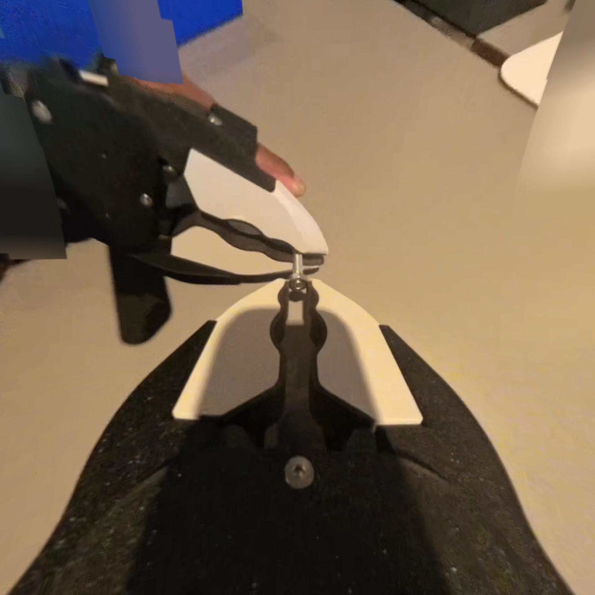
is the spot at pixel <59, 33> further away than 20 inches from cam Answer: no
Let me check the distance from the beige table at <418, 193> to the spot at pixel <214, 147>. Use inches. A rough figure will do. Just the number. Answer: 6
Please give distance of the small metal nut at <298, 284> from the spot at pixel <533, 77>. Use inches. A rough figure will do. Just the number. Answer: 11
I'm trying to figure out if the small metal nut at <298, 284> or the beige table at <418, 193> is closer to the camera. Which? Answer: small metal nut
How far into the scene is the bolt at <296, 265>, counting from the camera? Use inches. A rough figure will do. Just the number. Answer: 6
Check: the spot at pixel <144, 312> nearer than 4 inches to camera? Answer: no
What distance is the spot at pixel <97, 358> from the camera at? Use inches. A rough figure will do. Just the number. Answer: 7
